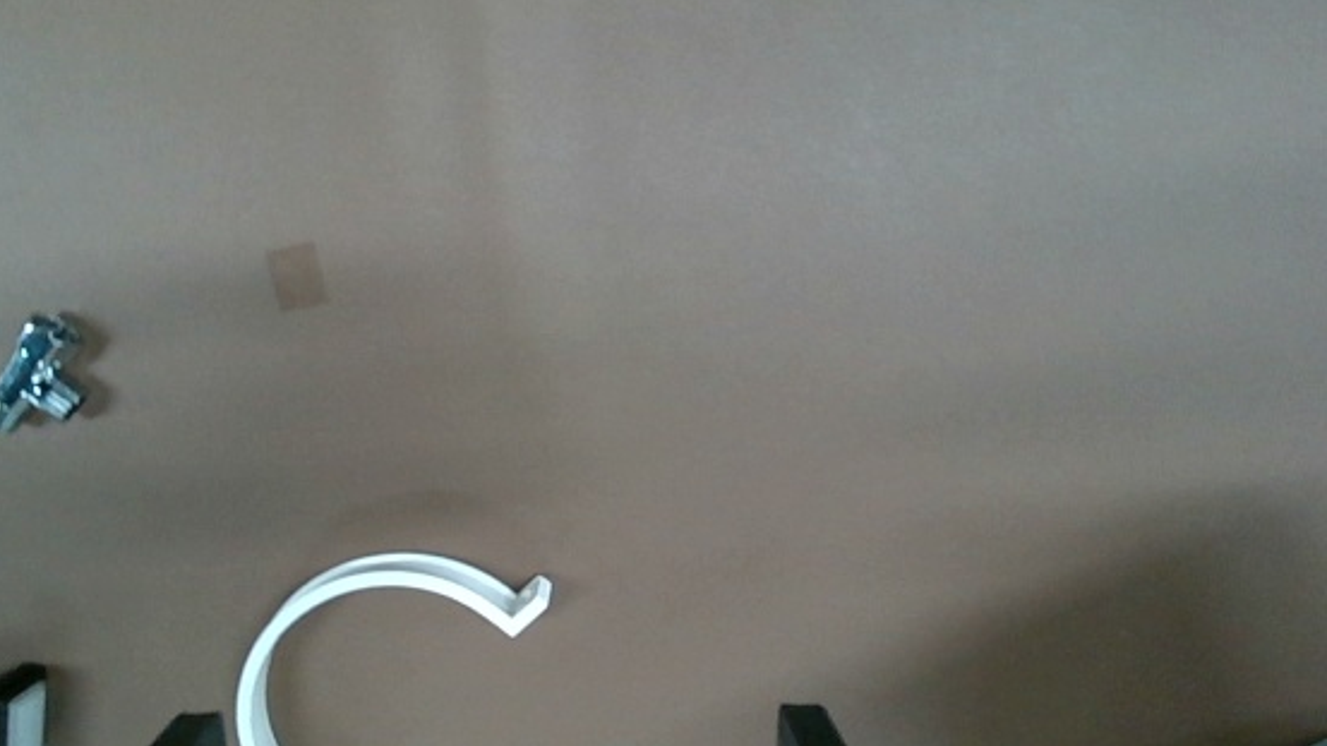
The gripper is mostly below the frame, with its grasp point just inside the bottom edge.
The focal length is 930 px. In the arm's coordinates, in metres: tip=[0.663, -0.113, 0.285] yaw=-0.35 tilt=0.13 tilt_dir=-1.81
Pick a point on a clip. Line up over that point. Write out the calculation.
Clip: at (293, 620)
Going straight down, the gripper lands at: (536, 376)
Error right in the picture ~ -0.121 m
Error up in the picture ~ -0.114 m
Picture right, in the arm's axes = (cos(yaw), sin(yaw)) = (cos(-0.35), sin(-0.35)) = (0.939, -0.343)
Picture up, in the arm's axes = (-sin(yaw), cos(yaw)) = (0.343, 0.939)
Move = error right * picture right + error up * picture up = -0.121 * (0.939, -0.343) + (-0.114) * (0.343, 0.939) = (-0.153, -0.066) m
Goal = tip + move = (0.663, -0.113) + (-0.153, -0.066) = (0.510, -0.179) m
Distance to move = sqrt((-0.153)**2 + (-0.066)**2) = 0.167 m
Already lined up (within 0.02 m)? 0.167 >= 0.02, so no
